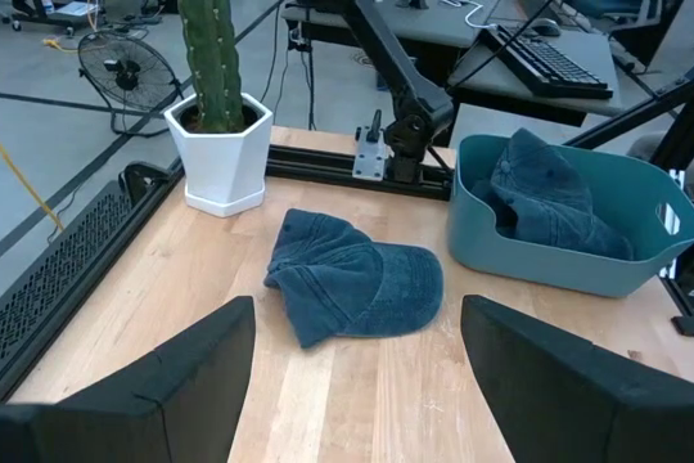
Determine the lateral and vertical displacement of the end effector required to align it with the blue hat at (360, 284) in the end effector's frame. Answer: You'd move 41 mm to the right and 158 mm down.
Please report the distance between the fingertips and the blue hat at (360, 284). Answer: The blue hat at (360, 284) is 367 mm away.
